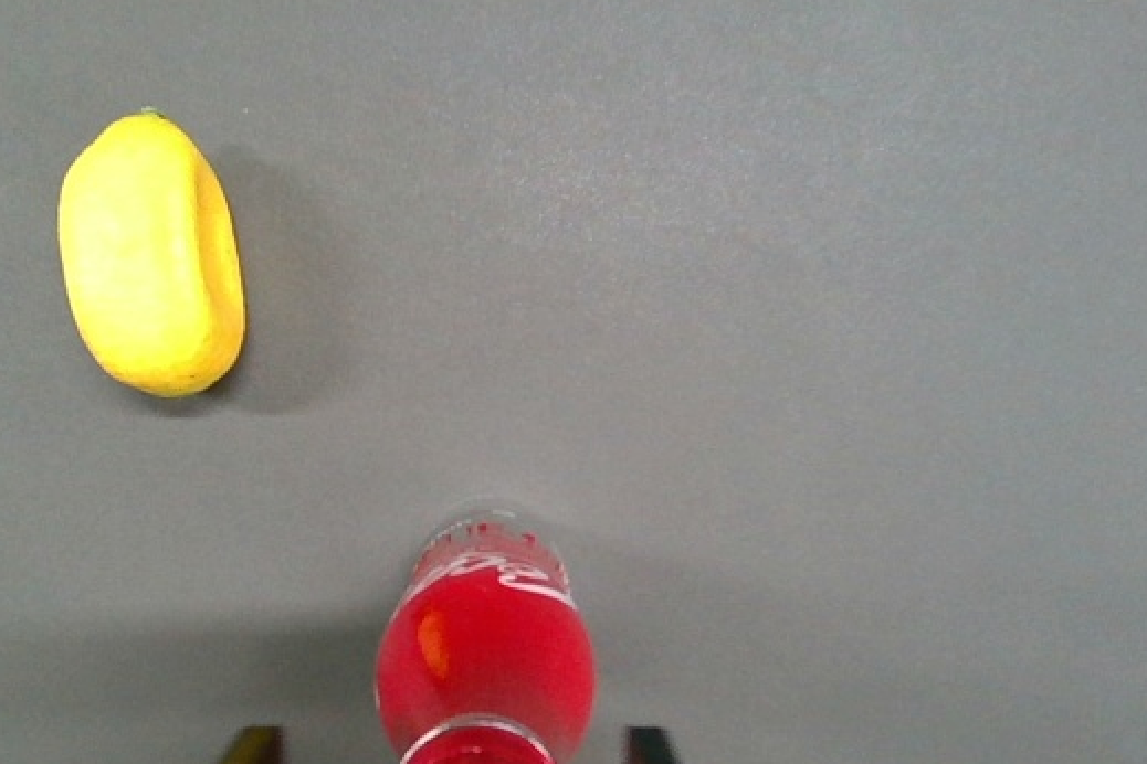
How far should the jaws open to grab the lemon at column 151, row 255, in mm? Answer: 50 mm wide.
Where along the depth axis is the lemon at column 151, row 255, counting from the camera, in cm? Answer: About 24.1 cm.
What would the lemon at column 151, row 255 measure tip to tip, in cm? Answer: About 8.1 cm, I think.
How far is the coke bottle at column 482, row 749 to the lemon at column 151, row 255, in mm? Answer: approx 187 mm
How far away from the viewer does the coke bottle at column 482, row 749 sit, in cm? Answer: It's roughly 11.6 cm from the lens.
